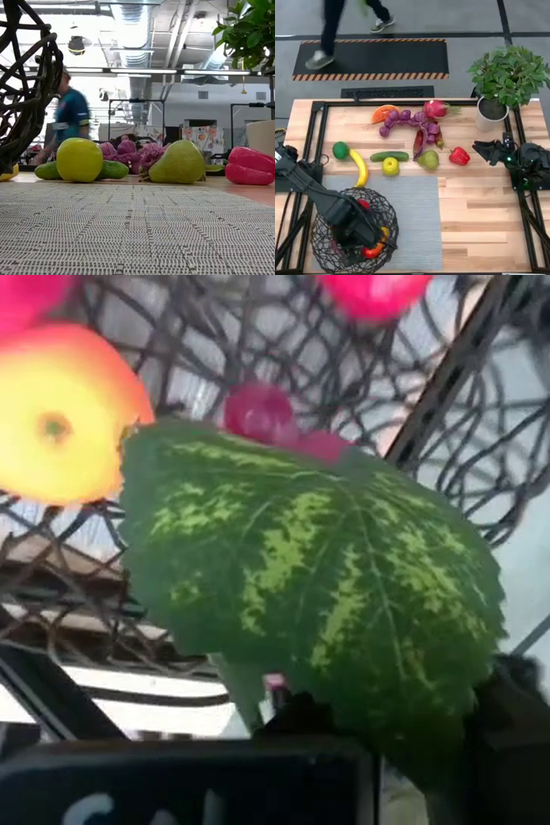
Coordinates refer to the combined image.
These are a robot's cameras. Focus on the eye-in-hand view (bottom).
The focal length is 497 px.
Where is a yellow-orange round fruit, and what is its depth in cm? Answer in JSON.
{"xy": [41, 413], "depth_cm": 19.6}
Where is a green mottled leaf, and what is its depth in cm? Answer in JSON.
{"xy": [317, 571], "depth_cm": 7.4}
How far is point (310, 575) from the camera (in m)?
0.074
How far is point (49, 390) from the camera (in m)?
0.193
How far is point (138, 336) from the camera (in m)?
0.242
